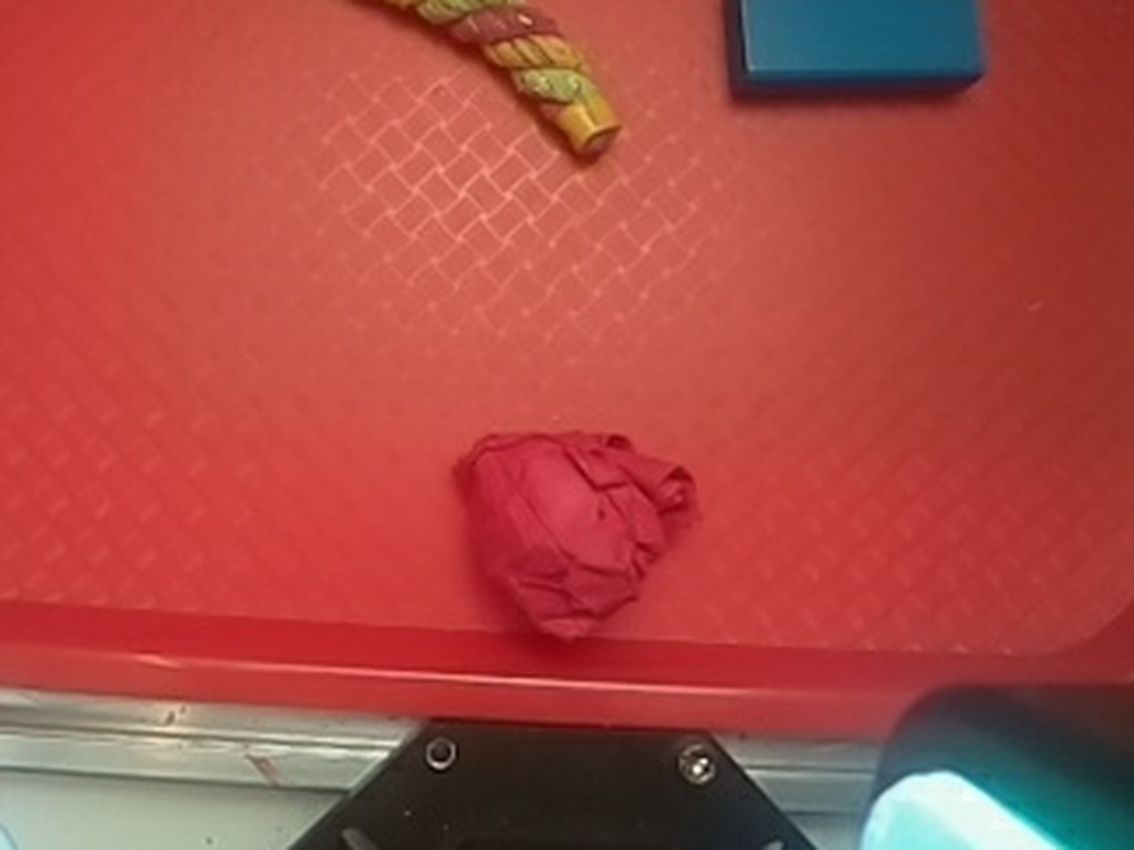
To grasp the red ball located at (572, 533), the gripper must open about 4.6 cm.
